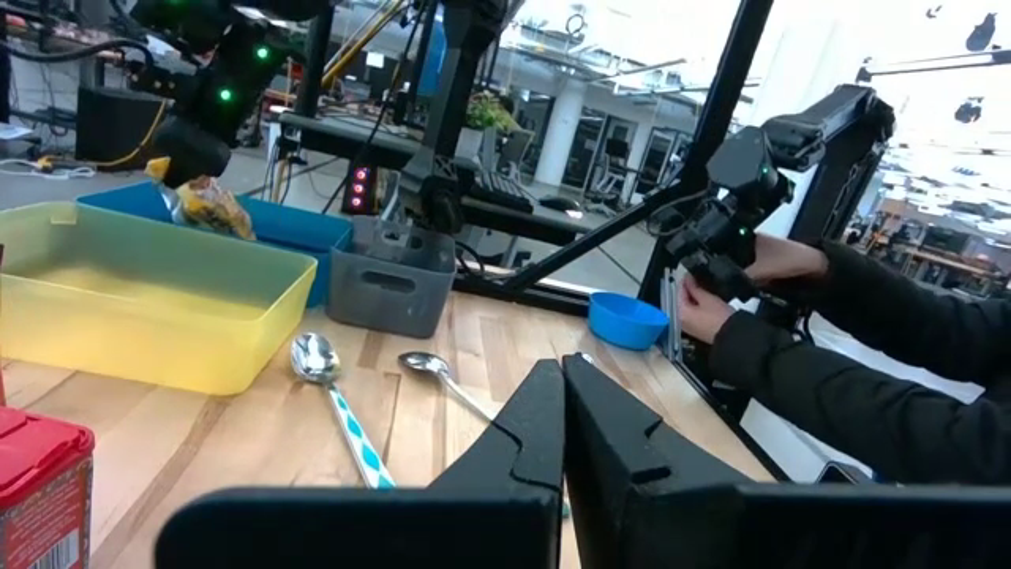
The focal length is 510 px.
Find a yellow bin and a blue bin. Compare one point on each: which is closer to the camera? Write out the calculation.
Yellow bin: pixel (89, 318), depth: about 35.4 cm
Blue bin: pixel (629, 323), depth: about 69.7 cm
Compare the depths: 35.4 < 69.7
Closer to the camera: yellow bin
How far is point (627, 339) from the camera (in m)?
0.707
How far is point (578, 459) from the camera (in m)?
0.082
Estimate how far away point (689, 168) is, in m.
0.749
